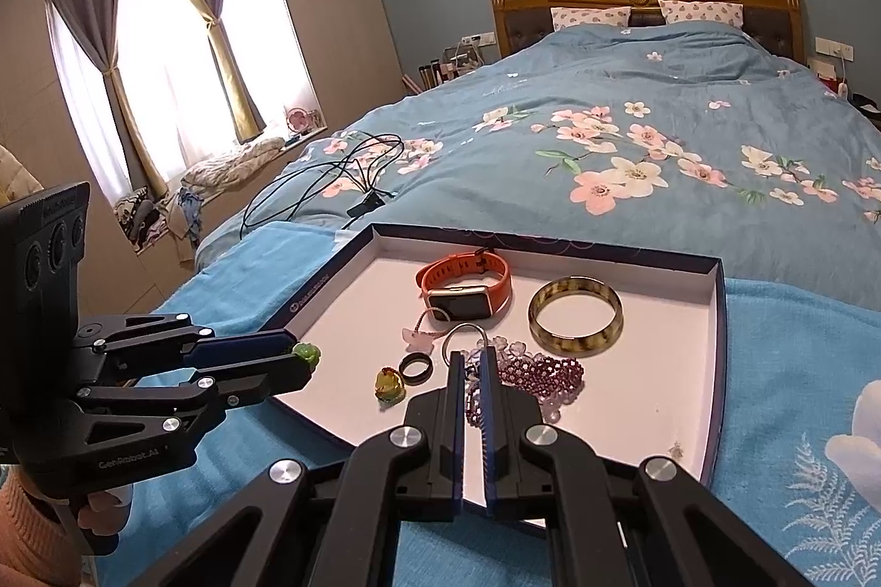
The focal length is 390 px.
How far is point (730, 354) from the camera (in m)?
0.189
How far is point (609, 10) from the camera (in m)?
1.556
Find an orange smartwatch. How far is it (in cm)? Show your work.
Pixel: (474, 302)
Edges: (422, 294), (510, 280)
Span in pixels = sqrt((510 - 422)**2 + (294 - 280)**2) = 89 px
True span ~ 6.1 cm
Depth = focal length * true span / span in pixels = 390 * 6.1 / 89 = 26.7 cm
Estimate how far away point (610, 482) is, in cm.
6.7
